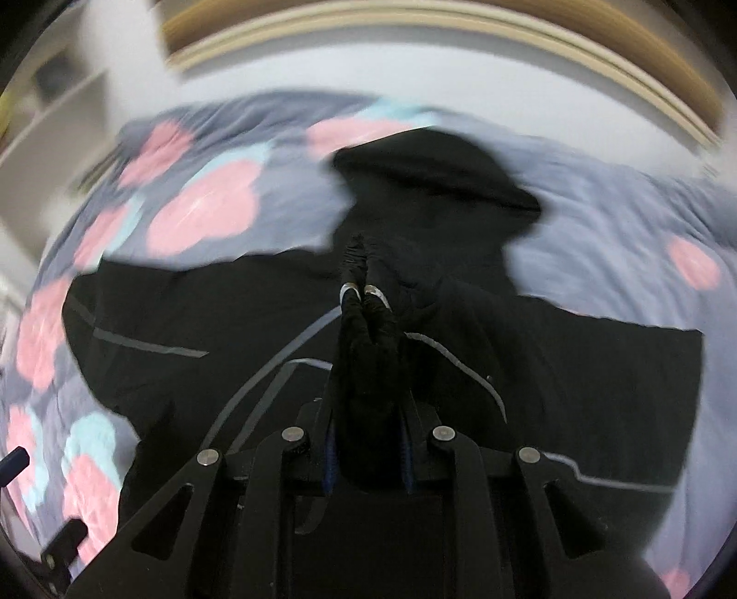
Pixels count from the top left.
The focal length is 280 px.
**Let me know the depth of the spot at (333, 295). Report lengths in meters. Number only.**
0.259

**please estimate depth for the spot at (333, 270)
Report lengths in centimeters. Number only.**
26.7

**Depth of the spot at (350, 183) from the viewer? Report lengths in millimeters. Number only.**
300

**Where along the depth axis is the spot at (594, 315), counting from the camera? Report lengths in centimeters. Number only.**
23.6

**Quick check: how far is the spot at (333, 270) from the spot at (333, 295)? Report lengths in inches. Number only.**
1.0

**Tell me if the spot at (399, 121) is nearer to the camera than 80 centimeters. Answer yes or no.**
Yes

